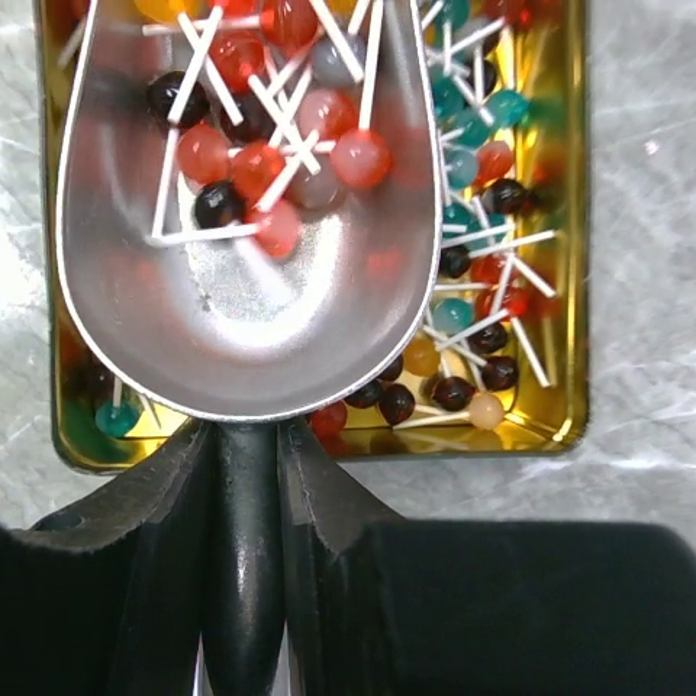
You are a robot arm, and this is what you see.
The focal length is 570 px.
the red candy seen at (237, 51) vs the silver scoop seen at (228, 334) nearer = The silver scoop
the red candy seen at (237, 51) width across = 1.4 centimetres
